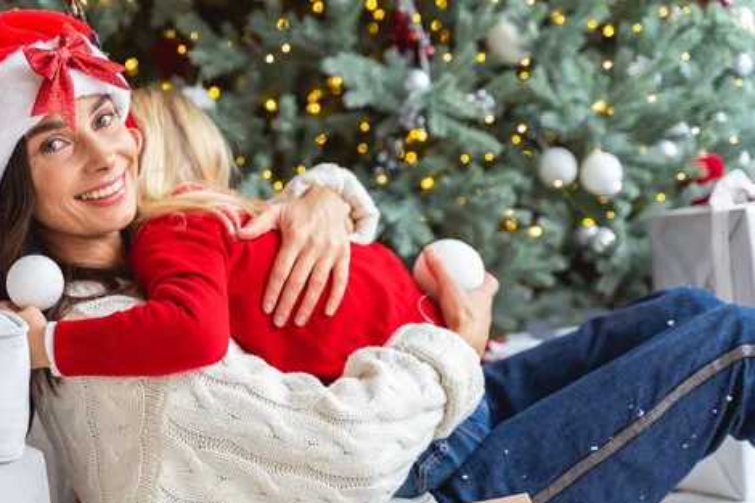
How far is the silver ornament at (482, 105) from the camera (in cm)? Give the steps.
Edge pixels: (468, 93), (491, 121)
Real size ≈ 7.1 cm
Apparent size = √((491 - 468)² + (121 - 93)²) = 36 px
Focal length ≈ 1210 px
Depth = focal length × real size / apparent size = 1210 × 7.1 / 36 = 238.6 cm
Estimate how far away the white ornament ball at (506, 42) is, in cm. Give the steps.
Edge pixels: (491, 27), (523, 59)
Real size ≈ 9.0 cm
Apparent size = √((523 - 491)² + (59 - 27)²) = 45 px
Depth = focal length × real size / apparent size = 1210 × 9.0 / 45 = 242.0 cm
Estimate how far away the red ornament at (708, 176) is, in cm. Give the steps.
Edge pixels: (708, 152), (704, 205)
Real size ≈ 11.0 cm
Apparent size = √((708 - 704)² + (205 - 152)²) = 53 px
Depth = focal length × real size / apparent size = 1210 × 11.0 / 53 = 251.1 cm
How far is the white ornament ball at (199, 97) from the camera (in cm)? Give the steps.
Edge pixels: (188, 85), (214, 109)
Real size ≈ 6.9 cm
Apparent size = √((214 - 188)² + (109 - 85)²) = 35 px
Depth = focal length × real size / apparent size = 1210 × 6.9 / 35 = 238.5 cm
